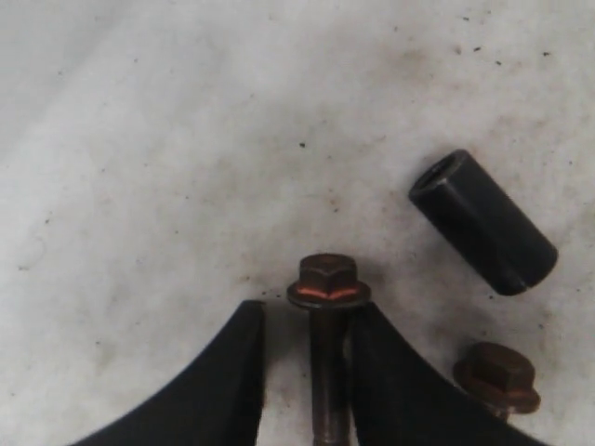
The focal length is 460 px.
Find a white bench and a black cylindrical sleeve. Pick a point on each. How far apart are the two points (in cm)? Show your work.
White bench: at (167, 139), depth ~ 11.9 cm
Black cylindrical sleeve: at (482, 223), depth ~ 10.7 cm
Gap across the image ~ 7.9 cm
Depth gap = 11.9 - 10.7 = 1.2 cm
Total distance = sqrt(gap across the image**2 + depth gap**2) = sqrt(7.9**2 + 1.2**2) = 8.0 cm
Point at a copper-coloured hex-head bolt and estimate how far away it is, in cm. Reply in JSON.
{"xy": [328, 361], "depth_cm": 11.2}
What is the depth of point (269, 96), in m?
0.118
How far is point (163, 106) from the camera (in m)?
0.118
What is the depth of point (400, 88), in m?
0.118
